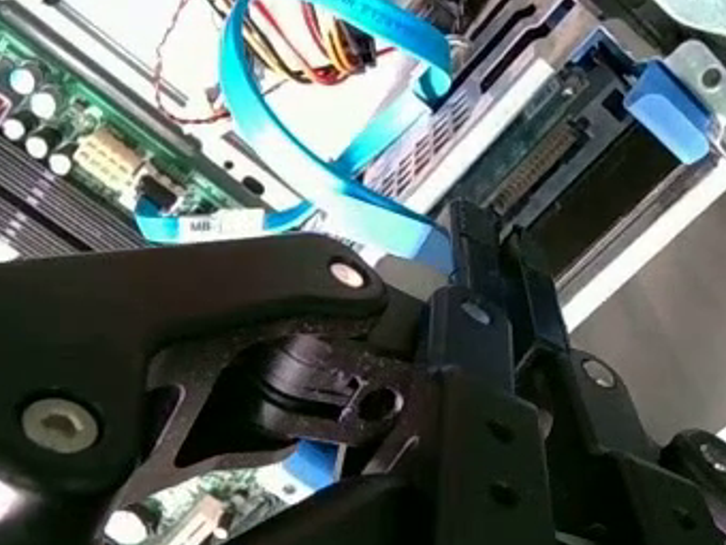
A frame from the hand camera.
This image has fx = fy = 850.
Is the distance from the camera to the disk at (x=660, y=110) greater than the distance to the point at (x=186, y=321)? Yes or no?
yes
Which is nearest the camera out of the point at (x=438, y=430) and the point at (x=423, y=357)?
the point at (x=438, y=430)
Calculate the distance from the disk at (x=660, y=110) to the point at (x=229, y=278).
8.5 cm
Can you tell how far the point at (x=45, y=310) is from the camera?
8.3 cm
